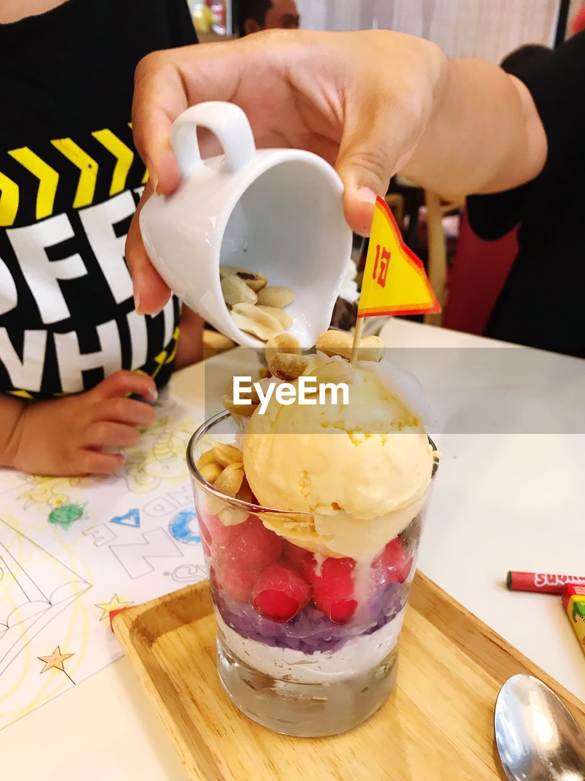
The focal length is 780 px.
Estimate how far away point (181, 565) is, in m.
0.332
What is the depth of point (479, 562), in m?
0.337
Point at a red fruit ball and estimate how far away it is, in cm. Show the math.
Position in the image: (247, 557)
Opposite edges: (229, 593), (261, 521)
Span in the image = sqrt((261 - 229)^2 + (593 - 521)^2) = 79 px
Physical span ≈ 2.5 cm
Distance = focal length * physical span / span in the image = 780 * 2.5 / 79 = 24.7 cm
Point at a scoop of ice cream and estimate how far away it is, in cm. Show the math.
Position in the image: (340, 457)
Opposite edges: (244, 455), (432, 460)
Span in the image = sqrt((432 - 244)^2 + (460 - 455)^2) = 188 px
Physical span ≈ 5.6 cm
Distance = focal length * physical span / span in the image = 780 * 5.6 / 188 = 23.2 cm
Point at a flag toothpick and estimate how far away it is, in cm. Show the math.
Position in the image: (392, 276)
Opposite edges: (354, 365), (379, 196)
Span in the image = sqrt((379 - 354)^2 + (365 - 196)^2) = 171 px
Physical span ≈ 5.0 cm
Distance = focal length * physical span / span in the image = 780 * 5.0 / 171 = 22.8 cm
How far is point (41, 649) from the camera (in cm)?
29.2
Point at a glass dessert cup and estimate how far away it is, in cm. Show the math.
Position in the image: (300, 608)
Opposite edges: (197, 430), (362, 721)
Span in the image = sqrt((362 - 197)^2 + (721 - 430)^2) = 335 px
Physical span ≈ 10.7 cm
Distance = focal length * physical span / span in the image = 780 * 10.7 / 335 = 24.9 cm
